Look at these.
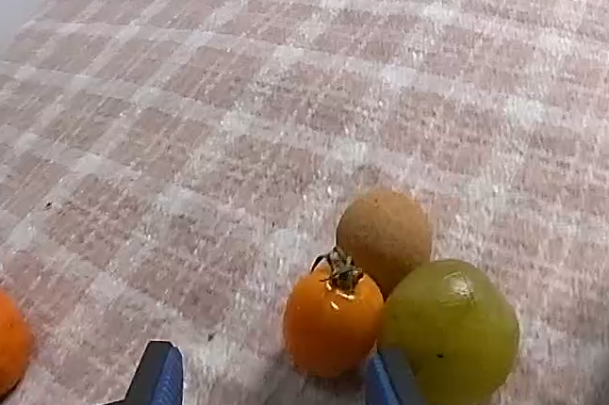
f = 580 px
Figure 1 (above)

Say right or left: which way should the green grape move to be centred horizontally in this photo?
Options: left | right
left
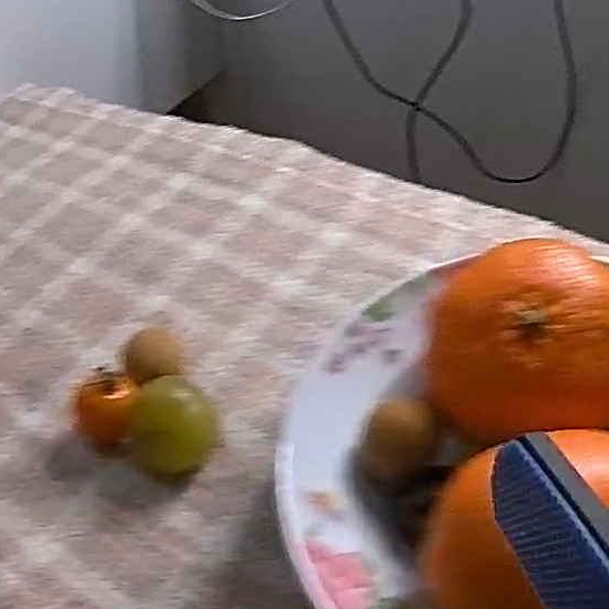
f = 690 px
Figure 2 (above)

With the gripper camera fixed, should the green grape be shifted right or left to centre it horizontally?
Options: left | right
right
